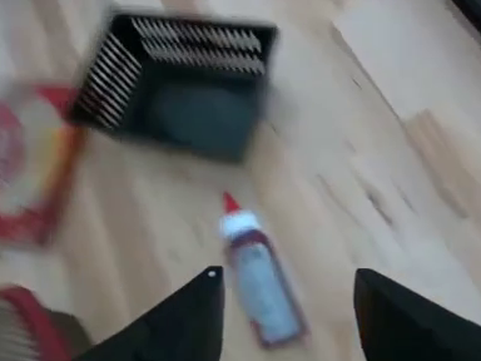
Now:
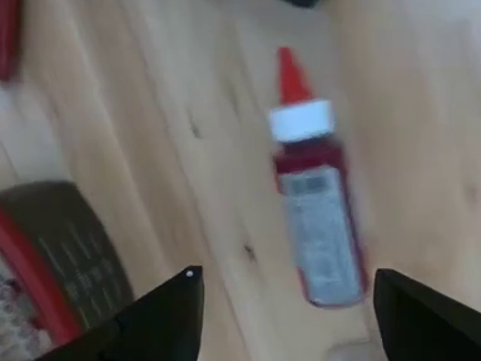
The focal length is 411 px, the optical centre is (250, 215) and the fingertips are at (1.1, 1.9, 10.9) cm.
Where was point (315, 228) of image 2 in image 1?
[259, 282]
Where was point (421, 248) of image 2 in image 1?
[337, 303]
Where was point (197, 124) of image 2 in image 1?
[173, 250]
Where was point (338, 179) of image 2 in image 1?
[269, 254]
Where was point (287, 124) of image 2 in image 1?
[232, 223]
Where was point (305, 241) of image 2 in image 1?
[253, 292]
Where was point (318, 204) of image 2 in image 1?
[259, 266]
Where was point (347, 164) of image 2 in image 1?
[273, 249]
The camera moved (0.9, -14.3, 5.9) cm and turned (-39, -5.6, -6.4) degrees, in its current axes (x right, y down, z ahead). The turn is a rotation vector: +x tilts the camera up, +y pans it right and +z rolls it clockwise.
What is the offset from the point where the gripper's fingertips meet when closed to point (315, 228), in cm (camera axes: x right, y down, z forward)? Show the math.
Match in image 1: (259, 282)
Lens distortion: small
Corrected for the turn = (259, 282) rotated by (39, 5.6, 6.4) degrees = (314, -17)
Shift in y = -17 - 228 = -245 px
Pixels from centre = -17 - 215 = -232 px
Depth = (focal length * move down - pixels from centre * move ahead) / shift = (411 * (-14.3) - (-232) * 5.9) / (-245) = (-5877.3 - (-1368.8)) / (-245) = -4508.5 / (-245) = 18.4 cm
Right of the camera = (x - centre x) * depth / focal length = (315 - 250) * 18.4 / 411 = 2.9 cm
Down from the camera = (y - centre y) * depth / focal length = (228 - 215) * 18.4 / 411 = 0.6 cm
Offset = (right, down, depth) - fingertips = (2.9, 0.6, 18.4) - (1.1, 1.9, 10.9) = (1.8, -1.3, 7.5) cm
Would the fingertips close on that exact spot? no
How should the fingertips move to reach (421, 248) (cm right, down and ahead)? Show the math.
Match in image 1: (337, 303)
Lens distortion: small
Corrected for the turn = (337, 303) rotated by (39, 5.6, 6.4) degrees = (397, 19)
Shift in y = 19 - 248 = -229 px
Pixels from centre = 19 - 215 = -196 px
Depth = (focal length * move down - pixels from centre * move ahead) / shift = (411 * (-14.3) - (-196) * 5.9) / (-229) = (-5877.3 - (-1156.4)) / (-229) = -4720.9 / (-229) = 20.6 cm
Right of the camera = (x - centre x) * depth / focal length = (421 - 250) * 20.6 / 411 = 8.6 cm
Down from the camera = (y - centre y) * depth / focal length = (248 - 215) * 20.6 / 411 = 1.7 cm
Offset = (right, down, depth) - fingertips = (8.6, 1.7, 20.6) - (1.1, 1.9, 10.9) = (7.5, -0.2, 9.7) cm
Would the fingertips close on that exact spot? no
